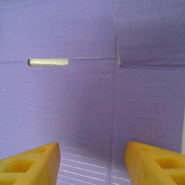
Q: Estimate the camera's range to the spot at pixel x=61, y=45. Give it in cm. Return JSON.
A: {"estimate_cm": 9.7}
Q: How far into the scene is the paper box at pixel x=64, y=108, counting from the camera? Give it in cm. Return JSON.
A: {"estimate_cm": 10.0}
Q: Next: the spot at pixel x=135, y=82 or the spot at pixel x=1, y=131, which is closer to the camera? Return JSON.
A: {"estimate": "spot at pixel x=135, y=82"}
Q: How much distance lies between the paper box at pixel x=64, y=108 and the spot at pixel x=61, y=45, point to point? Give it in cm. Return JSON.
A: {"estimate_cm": 4.0}
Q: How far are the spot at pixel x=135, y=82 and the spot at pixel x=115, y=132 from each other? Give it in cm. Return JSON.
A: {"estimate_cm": 3.1}
